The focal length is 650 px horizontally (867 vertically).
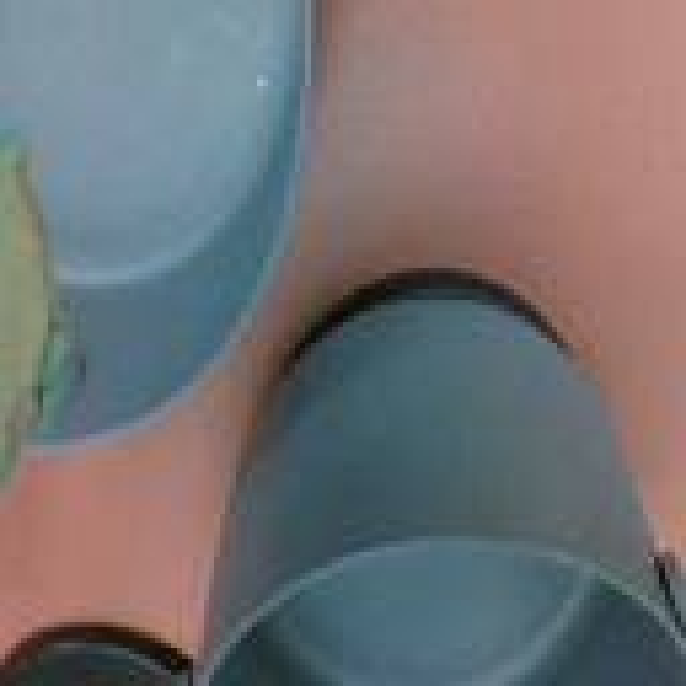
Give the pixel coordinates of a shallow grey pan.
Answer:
[147, 217]

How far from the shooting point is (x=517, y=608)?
0.209 m

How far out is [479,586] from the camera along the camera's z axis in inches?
8.14

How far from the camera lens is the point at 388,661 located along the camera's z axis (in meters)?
0.217

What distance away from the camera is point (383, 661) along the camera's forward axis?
217 mm

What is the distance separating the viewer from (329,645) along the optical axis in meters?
0.214

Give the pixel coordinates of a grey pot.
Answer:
[431, 511]
